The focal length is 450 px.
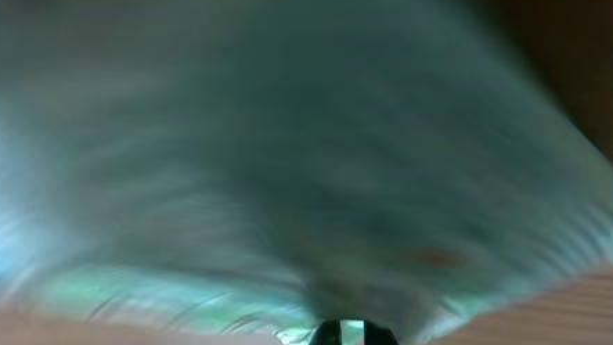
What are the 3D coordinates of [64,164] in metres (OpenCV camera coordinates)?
(-0.048, -0.002, 0.093)

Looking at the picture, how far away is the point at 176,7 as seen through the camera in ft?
0.230

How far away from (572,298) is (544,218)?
0.038m

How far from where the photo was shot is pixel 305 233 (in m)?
0.101

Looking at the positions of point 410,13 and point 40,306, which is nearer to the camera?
point 410,13

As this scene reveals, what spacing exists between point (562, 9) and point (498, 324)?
3.74 inches

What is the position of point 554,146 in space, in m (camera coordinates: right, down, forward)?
(0.046, -0.005, 0.080)

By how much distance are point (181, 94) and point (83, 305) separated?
8.2 centimetres

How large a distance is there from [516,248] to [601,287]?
0.032 metres

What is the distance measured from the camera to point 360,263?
0.107m

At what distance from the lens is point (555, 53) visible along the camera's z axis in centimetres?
6.8

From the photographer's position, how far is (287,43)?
0.072 metres

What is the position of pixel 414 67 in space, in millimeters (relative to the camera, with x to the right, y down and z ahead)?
(18, -17, 73)

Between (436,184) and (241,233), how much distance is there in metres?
0.045

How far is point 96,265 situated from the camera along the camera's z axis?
0.381 feet

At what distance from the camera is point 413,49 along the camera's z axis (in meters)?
0.071

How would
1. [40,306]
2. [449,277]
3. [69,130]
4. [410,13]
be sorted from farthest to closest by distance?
[40,306] → [449,277] → [69,130] → [410,13]

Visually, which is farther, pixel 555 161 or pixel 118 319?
pixel 118 319

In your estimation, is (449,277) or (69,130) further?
(449,277)

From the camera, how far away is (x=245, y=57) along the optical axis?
74 mm

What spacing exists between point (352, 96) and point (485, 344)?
0.101 meters

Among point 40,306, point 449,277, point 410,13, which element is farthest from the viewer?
point 40,306

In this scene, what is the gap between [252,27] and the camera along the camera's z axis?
7.1cm
